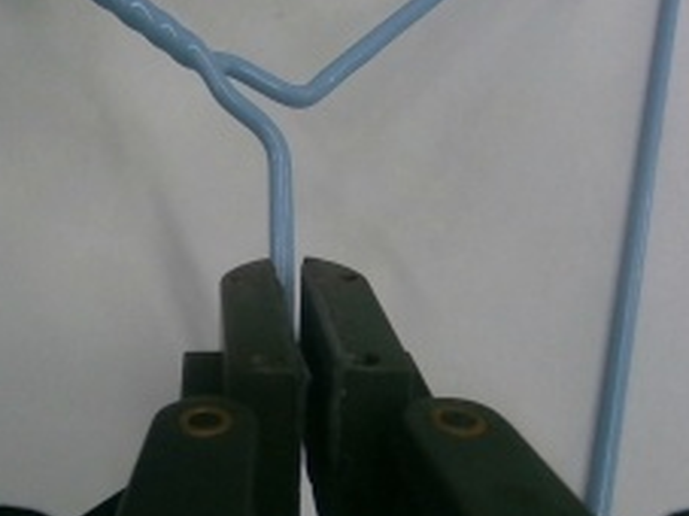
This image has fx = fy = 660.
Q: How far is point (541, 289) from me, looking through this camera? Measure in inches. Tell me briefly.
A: 6.9 inches.
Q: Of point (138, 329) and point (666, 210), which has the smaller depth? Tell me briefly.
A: Looks like point (138, 329).
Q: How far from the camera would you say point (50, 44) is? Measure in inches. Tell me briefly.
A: Approximately 7.4 inches.
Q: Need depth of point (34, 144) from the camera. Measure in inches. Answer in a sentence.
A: I'd estimate 6.8 inches.
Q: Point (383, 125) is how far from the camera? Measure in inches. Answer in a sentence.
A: The depth is 7.5 inches.
